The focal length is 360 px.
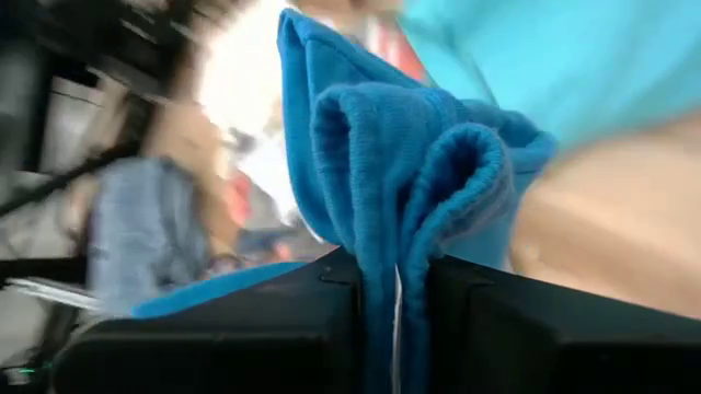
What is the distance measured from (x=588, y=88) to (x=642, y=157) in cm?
7.8

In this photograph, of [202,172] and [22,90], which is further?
[22,90]

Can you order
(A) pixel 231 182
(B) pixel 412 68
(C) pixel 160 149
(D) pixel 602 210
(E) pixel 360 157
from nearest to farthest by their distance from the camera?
(E) pixel 360 157 → (D) pixel 602 210 → (B) pixel 412 68 → (A) pixel 231 182 → (C) pixel 160 149

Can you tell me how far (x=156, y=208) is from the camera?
0.455m

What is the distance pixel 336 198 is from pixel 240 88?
363 mm

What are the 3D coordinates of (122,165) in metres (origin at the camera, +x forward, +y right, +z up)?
(0.490, -0.316, 0.046)

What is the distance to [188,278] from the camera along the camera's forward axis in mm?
456

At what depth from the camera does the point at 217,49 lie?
0.429 meters

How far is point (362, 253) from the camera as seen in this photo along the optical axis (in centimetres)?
8.3

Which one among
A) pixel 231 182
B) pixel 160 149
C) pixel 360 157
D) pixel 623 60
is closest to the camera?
pixel 360 157

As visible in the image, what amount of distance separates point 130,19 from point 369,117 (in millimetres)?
560

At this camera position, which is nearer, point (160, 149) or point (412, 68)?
point (412, 68)

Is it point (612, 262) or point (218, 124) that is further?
point (218, 124)

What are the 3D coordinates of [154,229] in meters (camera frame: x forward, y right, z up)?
(0.454, -0.250, -0.039)

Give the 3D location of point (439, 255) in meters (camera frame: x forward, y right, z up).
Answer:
(0.088, 0.022, -0.014)

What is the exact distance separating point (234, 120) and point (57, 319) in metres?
0.525

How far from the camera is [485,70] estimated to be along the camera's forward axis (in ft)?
0.892

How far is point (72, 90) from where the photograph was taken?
2.283 feet

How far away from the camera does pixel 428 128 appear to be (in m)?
0.094

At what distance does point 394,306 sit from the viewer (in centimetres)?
8.4

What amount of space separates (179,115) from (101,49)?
12.2 centimetres

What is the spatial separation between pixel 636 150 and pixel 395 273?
0.905 feet

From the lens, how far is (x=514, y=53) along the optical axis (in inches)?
10.28
